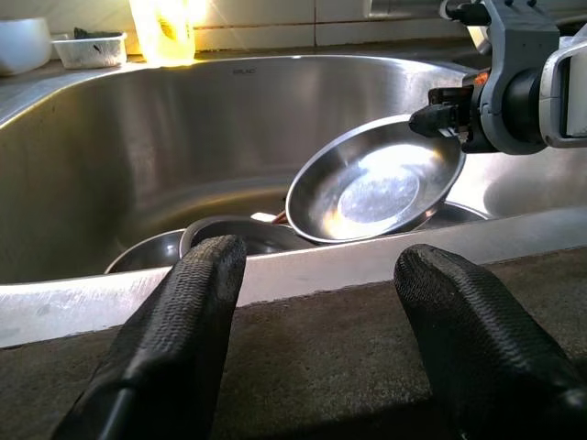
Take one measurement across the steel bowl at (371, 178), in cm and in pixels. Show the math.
Physical size ≈ 15.3 cm
Opposite edges: (287, 195), (464, 160)
Apparent size = sqrt((464 - 287)^2 + (195 - 160)^2) = 180 px
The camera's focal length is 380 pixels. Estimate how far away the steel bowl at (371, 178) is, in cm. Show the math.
Distance = focal length * physical size / apparent size = 380 * 15.3 / 180 = 32.3 cm
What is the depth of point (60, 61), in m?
0.495
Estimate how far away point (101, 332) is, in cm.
10.2
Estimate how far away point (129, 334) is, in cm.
6.3
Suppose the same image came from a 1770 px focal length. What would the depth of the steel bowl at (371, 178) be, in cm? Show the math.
Distance = focal length * physical size / apparent size = 1770 * 15.3 / 180 = 150.4 cm
